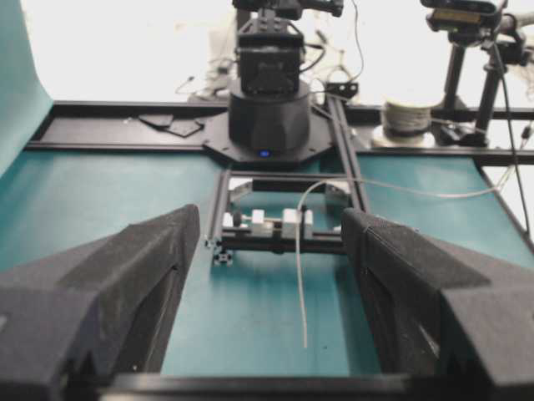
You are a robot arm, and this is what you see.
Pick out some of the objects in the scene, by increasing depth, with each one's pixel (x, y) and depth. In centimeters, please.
black aluminum frame: [224, 240]; 57.9 cm
white cable spool: [405, 123]; 83.6 cm
black flat plastic part: [162, 123]; 89.6 cm

